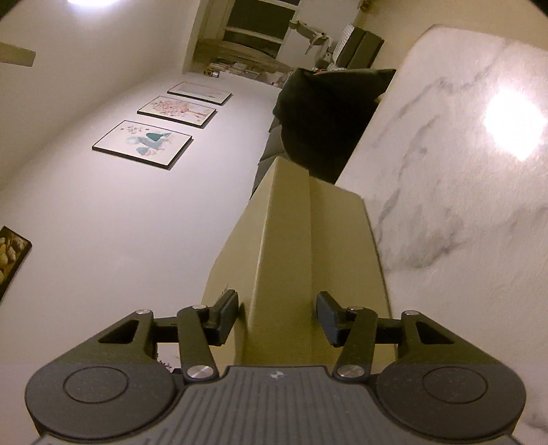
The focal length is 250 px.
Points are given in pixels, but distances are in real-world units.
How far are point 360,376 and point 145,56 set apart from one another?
11.539ft

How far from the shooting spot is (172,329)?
89mm

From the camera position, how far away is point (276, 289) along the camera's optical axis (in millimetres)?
138

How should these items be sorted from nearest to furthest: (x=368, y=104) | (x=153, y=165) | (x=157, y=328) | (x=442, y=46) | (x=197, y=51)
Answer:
(x=157, y=328) → (x=442, y=46) → (x=368, y=104) → (x=153, y=165) → (x=197, y=51)

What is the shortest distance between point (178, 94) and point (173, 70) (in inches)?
38.20

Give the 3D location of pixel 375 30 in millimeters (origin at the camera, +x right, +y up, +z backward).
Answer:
(1275, 2645, -2313)

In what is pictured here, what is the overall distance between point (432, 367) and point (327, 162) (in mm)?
906

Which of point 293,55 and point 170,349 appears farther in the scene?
point 293,55

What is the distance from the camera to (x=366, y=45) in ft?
6.945

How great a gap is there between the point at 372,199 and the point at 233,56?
469.9cm

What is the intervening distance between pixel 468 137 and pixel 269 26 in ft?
16.054

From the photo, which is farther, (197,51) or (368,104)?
(197,51)

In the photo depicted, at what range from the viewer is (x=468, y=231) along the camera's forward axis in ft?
0.434

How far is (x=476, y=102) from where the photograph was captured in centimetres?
13.4

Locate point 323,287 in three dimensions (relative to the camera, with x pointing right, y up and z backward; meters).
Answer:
(0.030, -0.034, -0.164)

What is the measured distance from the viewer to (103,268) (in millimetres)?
1042

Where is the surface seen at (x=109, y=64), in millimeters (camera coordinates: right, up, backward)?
(-1724, 1766, -1758)

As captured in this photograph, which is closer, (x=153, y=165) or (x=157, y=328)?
(x=157, y=328)

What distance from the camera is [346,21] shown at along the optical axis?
309.1 cm

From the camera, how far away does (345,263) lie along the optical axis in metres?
0.188

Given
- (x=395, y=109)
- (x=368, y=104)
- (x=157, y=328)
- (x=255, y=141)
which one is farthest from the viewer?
(x=255, y=141)

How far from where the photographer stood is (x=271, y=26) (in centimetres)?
340.2

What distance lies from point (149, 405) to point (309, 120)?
2.891 feet
